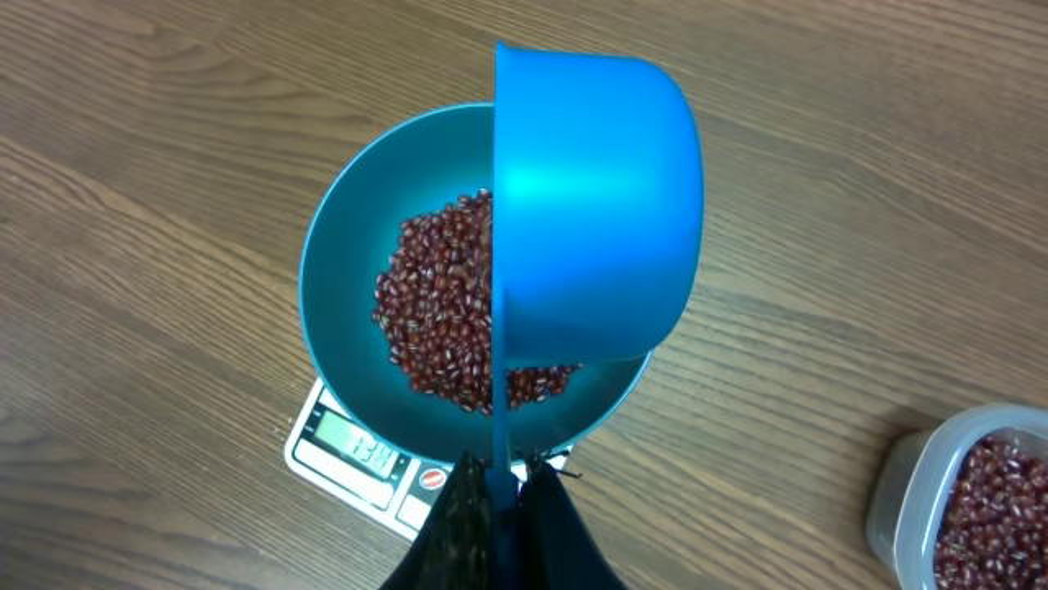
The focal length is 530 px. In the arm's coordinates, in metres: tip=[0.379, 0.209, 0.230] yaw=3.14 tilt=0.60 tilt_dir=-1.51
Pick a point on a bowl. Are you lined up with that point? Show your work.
Bowl: at (423, 164)
Where the gripper would land if lowered straight down: (536, 420)
Offset right in the picture: about -0.061 m
Offset up in the picture: about 0.133 m
Picture right, in the arm's axes = (cos(yaw), sin(yaw)) = (cos(3.14), sin(3.14)) = (-1.000, 0.002)
Picture up, in the arm's axes = (-sin(yaw), cos(yaw)) = (-0.002, -1.000)
Move = offset right * picture right + offset up * picture up = -0.061 * (-1.000, 0.002) + 0.133 * (-0.002, -1.000) = (0.061, -0.133) m
New position = tip + move = (0.379, 0.209) + (0.061, -0.133) = (0.440, 0.076) m
Distance to move = sqrt(0.061^2 + (-0.133)^2) = 0.146 m
Lined up (within 0.02 m)? 0.146 >= 0.02, so no
